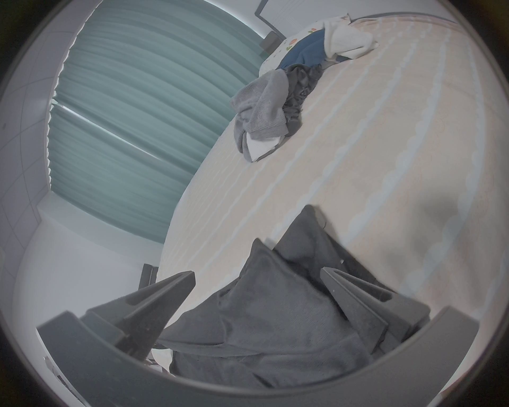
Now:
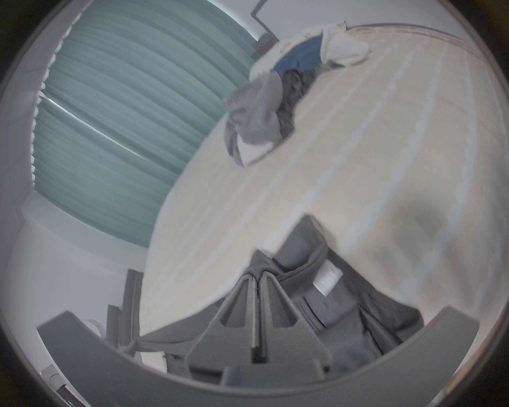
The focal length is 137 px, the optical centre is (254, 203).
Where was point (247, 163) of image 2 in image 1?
[256, 159]
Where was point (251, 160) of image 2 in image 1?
[260, 156]
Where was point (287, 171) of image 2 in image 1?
[293, 164]
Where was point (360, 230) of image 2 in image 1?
[364, 220]
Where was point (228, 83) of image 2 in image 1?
[239, 82]
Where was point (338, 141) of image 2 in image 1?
[343, 132]
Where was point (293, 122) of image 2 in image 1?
[300, 117]
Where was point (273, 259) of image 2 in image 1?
[275, 250]
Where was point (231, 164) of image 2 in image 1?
[241, 160]
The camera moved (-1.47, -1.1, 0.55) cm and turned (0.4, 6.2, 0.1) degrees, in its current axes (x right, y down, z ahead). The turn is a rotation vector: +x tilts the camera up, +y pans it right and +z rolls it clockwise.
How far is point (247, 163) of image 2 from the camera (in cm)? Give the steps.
Match in image 1: (256, 159)
Lens distortion: small
Without the rotation = (256, 159) rotated by (-0.4, -6.2, -0.1) degrees = (241, 160)
Parallax in x = 241 - 247 = -6 px, too small to triangulate
Depth: about 32.5 cm
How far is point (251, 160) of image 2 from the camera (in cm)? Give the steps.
Match in image 1: (260, 156)
Lens distortion: small
Without the rotation = (260, 156) rotated by (-0.4, -6.2, -0.1) degrees = (245, 157)
Parallax in x = 245 - 251 = -6 px, too small to triangulate
Depth: about 31.5 cm
